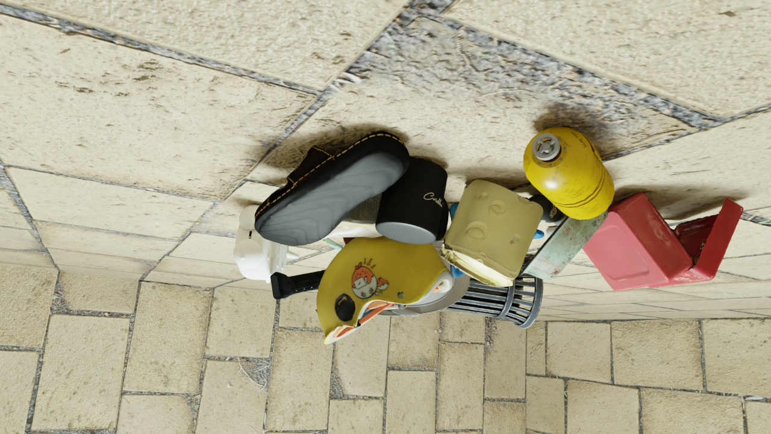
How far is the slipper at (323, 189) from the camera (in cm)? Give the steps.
Opposite edges: (260, 235), (392, 134)
Actual size parallel to the image plane ≈ 21.0 cm
Size in pixels = sqrt((392 - 260)^2 + (235 - 134)^2) = 166 px
Focal length ≈ 550 px
Depth = focal length * actual size / size in pixels = 550 * 21.0 / 166 = 69.6 cm
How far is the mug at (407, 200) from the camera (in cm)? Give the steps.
Opposite edges: (412, 157), (411, 244)
Actual size parallel to the image plane ≈ 11.2 cm
Size in pixels = sqrt((412 - 411)^2 + (244 - 157)^2) = 87 px
Depth = focal length * actual size / size in pixels = 550 * 11.2 / 87 = 70.8 cm
